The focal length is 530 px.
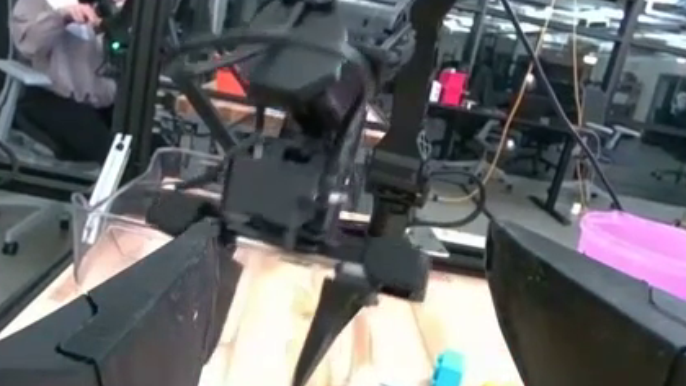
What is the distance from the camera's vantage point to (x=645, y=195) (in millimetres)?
5264

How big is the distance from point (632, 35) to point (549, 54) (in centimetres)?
79.6

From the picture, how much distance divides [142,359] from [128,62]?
64.9 centimetres

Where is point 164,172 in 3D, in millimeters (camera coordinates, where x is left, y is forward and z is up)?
(224, 651, 26)

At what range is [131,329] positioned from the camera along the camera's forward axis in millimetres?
66

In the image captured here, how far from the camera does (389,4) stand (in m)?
0.379

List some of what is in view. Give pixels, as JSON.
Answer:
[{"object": "person", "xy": [72, 10]}]

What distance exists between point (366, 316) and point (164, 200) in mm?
298

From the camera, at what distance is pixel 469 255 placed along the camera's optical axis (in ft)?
2.548

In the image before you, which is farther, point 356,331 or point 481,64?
point 481,64

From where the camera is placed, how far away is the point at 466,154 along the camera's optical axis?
4.310 m

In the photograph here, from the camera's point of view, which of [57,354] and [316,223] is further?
[316,223]

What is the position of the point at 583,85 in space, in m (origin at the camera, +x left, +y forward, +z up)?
(-2.181, 4.897, 0.979)

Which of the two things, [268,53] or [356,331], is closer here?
[268,53]

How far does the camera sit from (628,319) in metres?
0.069

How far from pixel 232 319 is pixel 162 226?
20.1 cm

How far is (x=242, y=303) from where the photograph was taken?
0.548 meters

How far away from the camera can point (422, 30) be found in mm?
611
